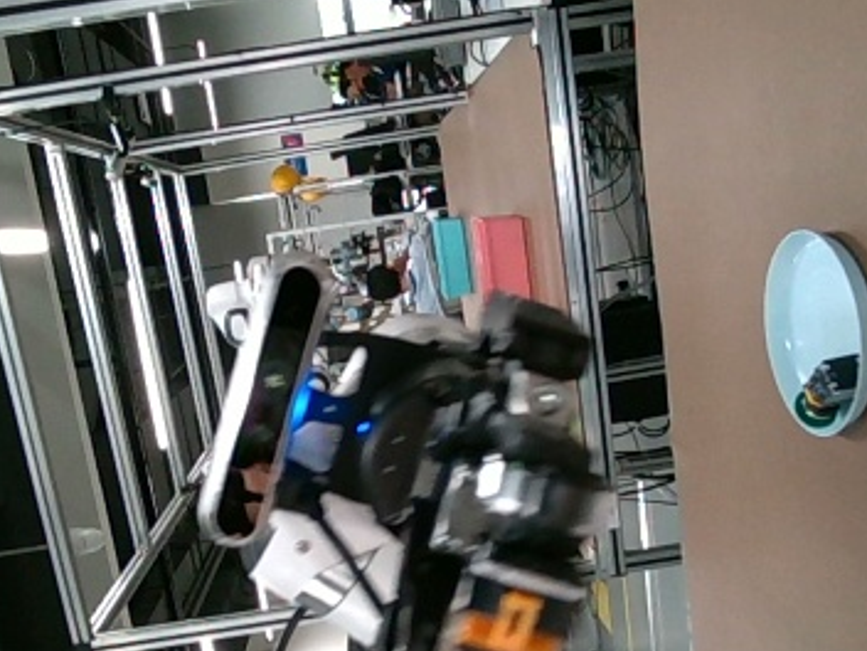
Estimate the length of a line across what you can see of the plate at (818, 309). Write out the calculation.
True span ~ 17.7 cm
Edges: (821, 235), (821, 435)
Apparent span = 435 - 235 = 200 px
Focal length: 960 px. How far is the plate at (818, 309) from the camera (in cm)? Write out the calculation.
Distance from the camera = focal length * true span / apparent span = 960 * 17.7 / 200 = 85.0 cm
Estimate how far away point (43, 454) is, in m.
2.12
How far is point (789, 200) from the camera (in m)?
0.89
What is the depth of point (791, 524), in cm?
99.5
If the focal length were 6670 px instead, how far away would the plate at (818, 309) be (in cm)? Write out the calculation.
Distance from the camera = focal length * true span / apparent span = 6670 * 17.7 / 200 = 590.3 cm
